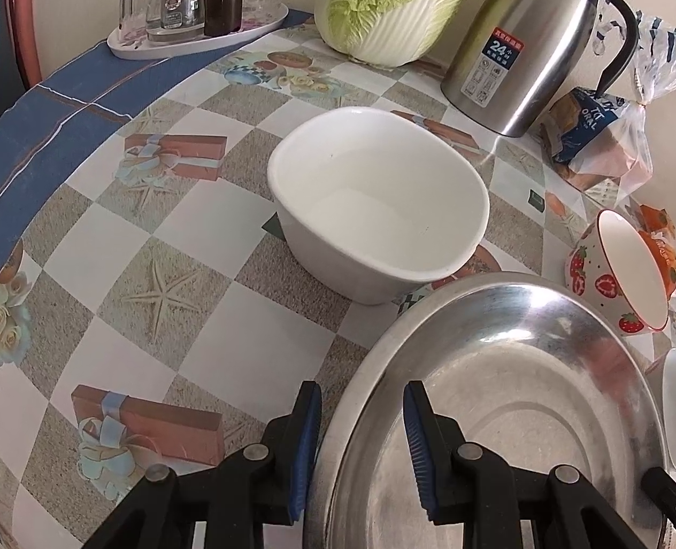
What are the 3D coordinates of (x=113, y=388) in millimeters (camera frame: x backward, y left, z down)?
(-138, 122, 57)

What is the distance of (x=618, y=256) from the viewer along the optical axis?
0.229m

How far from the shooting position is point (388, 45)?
29.1cm

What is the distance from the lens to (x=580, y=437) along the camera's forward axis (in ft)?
0.454

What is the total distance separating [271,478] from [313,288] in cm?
12.8

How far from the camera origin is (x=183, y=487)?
0.065 metres

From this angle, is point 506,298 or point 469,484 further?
point 506,298

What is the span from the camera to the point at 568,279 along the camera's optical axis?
0.745 feet

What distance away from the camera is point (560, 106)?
0.310 meters

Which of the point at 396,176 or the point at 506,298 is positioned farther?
the point at 396,176

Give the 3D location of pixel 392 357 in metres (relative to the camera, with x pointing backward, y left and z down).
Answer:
(-0.109, -0.018, 0.028)

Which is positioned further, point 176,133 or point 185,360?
point 176,133

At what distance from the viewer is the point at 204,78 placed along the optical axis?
0.893ft

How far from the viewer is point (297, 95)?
279 millimetres

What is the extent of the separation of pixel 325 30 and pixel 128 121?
232 mm

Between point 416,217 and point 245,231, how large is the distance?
4.52 inches

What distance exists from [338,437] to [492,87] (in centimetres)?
36.7

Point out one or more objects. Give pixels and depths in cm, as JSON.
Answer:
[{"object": "checked tablecloth", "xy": [95, 260], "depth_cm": 16.9}, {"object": "large steel basin", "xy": [495, 420], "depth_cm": 13.7}, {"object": "white bowl", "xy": [377, 212], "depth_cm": 22.5}, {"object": "strawberry bowl", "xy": [623, 271], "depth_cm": 22.9}]
